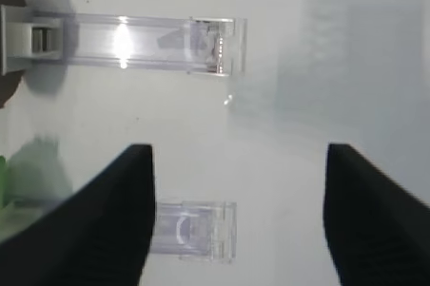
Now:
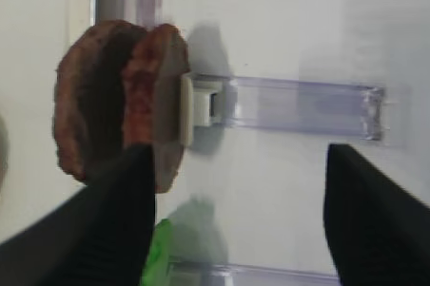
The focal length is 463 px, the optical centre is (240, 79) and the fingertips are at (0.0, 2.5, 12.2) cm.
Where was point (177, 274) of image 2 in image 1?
[19, 211]
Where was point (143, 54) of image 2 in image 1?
out of view
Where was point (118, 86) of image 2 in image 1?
out of view
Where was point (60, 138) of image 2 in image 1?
out of view
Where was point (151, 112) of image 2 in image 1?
out of view
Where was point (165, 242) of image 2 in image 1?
out of view
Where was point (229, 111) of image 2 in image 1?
[72, 49]
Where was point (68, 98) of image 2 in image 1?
out of view
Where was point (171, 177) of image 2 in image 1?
out of view
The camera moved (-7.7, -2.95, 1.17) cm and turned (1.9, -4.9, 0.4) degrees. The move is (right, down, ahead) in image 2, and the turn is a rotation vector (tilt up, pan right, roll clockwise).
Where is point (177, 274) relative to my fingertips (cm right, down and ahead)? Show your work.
Same point in image 1: (19, 211)
Lens distortion: small
With the camera's turn undone = (19, 211) rotated by (-1.9, 4.9, -0.4) degrees = (65, 224)
Parallax in x = 65 - 177 = -112 px
Pixels from centre = 65 - 240 = -175 px
Depth = (focal length · move right - pixels from centre · move ahead) / parallax = (463 · (-7.7) - (-175) · 1.17) / (-112) = (-3565.1 - (-204.75)) / (-112) = -3360.35 / (-112) = 30.0 cm
Right of the camera = (x - centre x) · depth / focal length = (177 - 240) · 30.0 / 463 = -4.1 cm
Down from the camera = (y - centre y) · depth / focal length = (274 - 79) · 30.0 / 463 = 12.6 cm
Offset = (right, down, depth) - fingertips = (-4.1, 12.6, 30.0) - (0.0, 2.5, 12.2) = (-4.1, 10.1, 17.8) cm
If I closed now, would that point be between the fingertips? no
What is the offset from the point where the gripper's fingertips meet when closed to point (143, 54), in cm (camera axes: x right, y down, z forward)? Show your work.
Same point in image 1: out of view, so can't triangulate
Depth by eye ≈ 22.2 cm
Right of the camera = (x - centre x) · depth / focal length = (143 - 240) · 22.2 / 463 = -4.7 cm
Down from the camera = (y - centre y) · depth / focal length = (54 - 79) · 22.2 / 463 = -1.2 cm
Offset = (right, down, depth) - fingertips = (-4.7, -1.2, 22.2) - (0.0, 2.5, 12.2) = (-4.7, -3.7, 10.0) cm
If I closed now, would that point be between the fingertips? no
